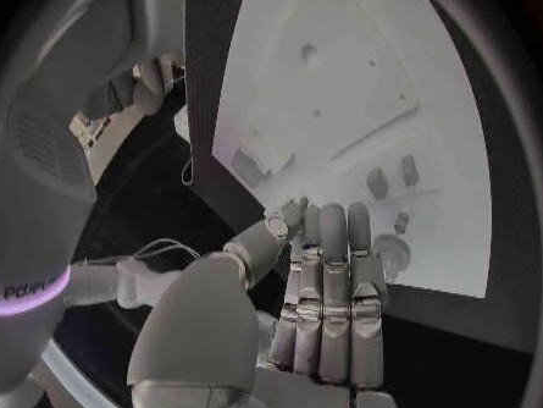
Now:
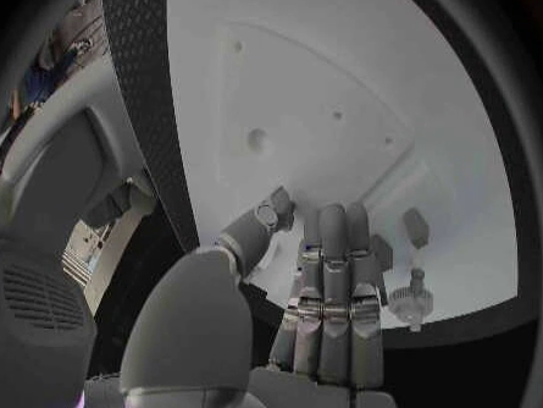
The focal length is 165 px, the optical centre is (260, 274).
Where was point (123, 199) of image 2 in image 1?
[127, 94]
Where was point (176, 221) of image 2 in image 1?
[195, 111]
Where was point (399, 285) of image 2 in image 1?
[385, 230]
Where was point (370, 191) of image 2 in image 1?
[380, 128]
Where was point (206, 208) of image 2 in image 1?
[237, 99]
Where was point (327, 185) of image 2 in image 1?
[350, 109]
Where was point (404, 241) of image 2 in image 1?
[398, 182]
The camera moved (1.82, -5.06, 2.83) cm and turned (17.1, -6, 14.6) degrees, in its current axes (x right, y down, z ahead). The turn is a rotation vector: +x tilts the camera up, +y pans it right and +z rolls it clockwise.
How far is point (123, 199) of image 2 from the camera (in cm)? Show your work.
In image 1: (127, 94)
Lens distortion: too large to triangulate
Depth ~ 101.4 cm
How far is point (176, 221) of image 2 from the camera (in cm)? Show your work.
In image 1: (195, 111)
Lens distortion: too large to triangulate
Depth ~ 29.1 cm
